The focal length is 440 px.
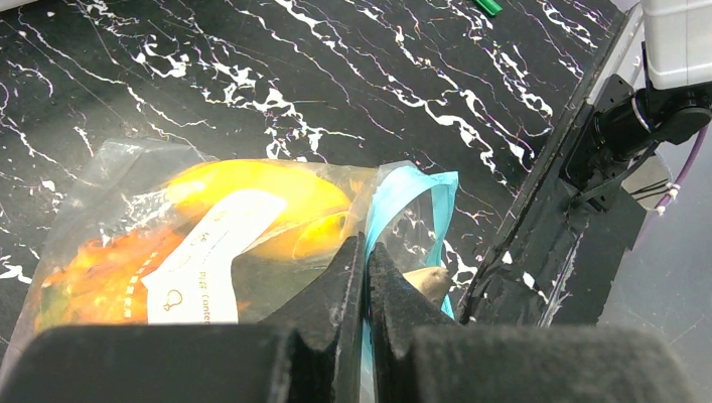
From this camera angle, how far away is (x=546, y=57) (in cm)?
52.7

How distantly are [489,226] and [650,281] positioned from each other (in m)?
0.205

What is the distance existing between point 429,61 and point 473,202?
6.30 inches

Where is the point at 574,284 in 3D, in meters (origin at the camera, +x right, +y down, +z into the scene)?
(0.218, 0.083, 0.424)

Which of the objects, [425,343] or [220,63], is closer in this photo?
[425,343]

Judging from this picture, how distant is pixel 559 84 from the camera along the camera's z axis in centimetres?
52.0

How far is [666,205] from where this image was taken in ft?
1.659

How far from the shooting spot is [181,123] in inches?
13.98

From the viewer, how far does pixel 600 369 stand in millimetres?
32

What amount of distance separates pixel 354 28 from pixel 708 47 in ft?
1.019

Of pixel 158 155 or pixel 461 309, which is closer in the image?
pixel 158 155

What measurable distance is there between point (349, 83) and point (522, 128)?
7.86 inches

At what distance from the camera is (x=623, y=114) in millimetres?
458

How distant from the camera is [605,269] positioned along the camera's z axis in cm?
44.3

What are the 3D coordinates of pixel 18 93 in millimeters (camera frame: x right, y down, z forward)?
(-247, -80, 324)

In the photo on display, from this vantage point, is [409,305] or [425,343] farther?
[409,305]

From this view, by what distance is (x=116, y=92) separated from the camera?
34.6 centimetres

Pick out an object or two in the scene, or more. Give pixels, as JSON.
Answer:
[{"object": "teal zipper", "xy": [440, 185]}]
